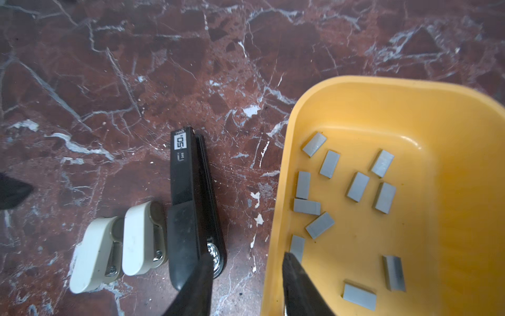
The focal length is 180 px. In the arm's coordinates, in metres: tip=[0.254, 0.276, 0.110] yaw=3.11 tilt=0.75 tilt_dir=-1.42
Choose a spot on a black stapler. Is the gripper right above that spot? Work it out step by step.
Black stapler: at (188, 208)
Where the gripper would land: (259, 235)
Error right in the picture ≈ -0.058 m
Error up in the picture ≈ 0.026 m
Picture right, in the arm's axes = (cos(yaw), sin(yaw)) = (cos(3.11), sin(3.11)) = (-1.000, 0.032)
Picture up, in the arm's axes = (-sin(yaw), cos(yaw)) = (-0.032, -1.000)
Move = error right × picture right + error up × picture up = -0.058 × (-1.000, 0.032) + 0.026 × (-0.032, -1.000) = (0.057, -0.028) m
Target = tip + move = (0.254, 0.276) + (0.057, -0.028) = (0.311, 0.248) m
Length of the move = √(0.057² + (-0.028)²) = 0.064 m
Lined up (within 0.02 m)? 0.064 ≥ 0.02, so no
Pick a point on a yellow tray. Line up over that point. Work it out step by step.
Yellow tray: at (450, 164)
Where the gripper would land: (259, 235)
Error right in the picture ≈ 0.182 m
Error up in the picture ≈ 0.064 m
Picture right, in the arm's axes = (cos(yaw), sin(yaw)) = (cos(3.11), sin(3.11)) = (-1.000, 0.032)
Picture up, in the arm's axes = (-sin(yaw), cos(yaw)) = (-0.032, -1.000)
Move = error right × picture right + error up × picture up = 0.182 × (-1.000, 0.032) + 0.064 × (-0.032, -1.000) = (-0.184, -0.058) m
Target = tip + move = (0.254, 0.276) + (-0.184, -0.058) = (0.070, 0.218) m
Length of the move = √((-0.184)² + (-0.058)²) = 0.193 m
Lined up before the move (within 0.02 m)? 0.193 ≥ 0.02, so no
